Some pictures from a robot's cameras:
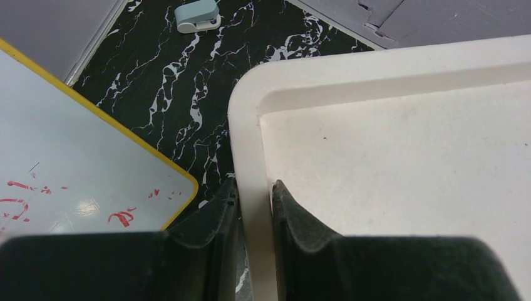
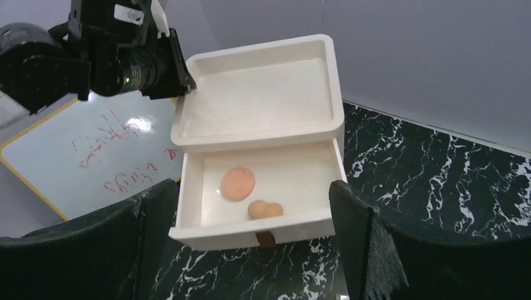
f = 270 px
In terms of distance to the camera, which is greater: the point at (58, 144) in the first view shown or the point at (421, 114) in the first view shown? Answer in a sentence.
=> The point at (58, 144) in the first view shown is further.
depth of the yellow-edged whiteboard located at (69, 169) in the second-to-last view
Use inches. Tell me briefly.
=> Maybe 9.5 inches.
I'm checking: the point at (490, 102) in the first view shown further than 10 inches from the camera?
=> no
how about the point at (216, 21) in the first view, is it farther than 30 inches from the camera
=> no
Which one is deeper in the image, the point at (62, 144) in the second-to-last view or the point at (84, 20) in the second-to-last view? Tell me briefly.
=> Probably the point at (84, 20) in the second-to-last view.
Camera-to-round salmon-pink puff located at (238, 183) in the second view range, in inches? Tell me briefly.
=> Somewhere near 17.8 inches.
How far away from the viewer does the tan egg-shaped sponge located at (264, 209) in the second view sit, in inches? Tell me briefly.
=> 15.5 inches, roughly.
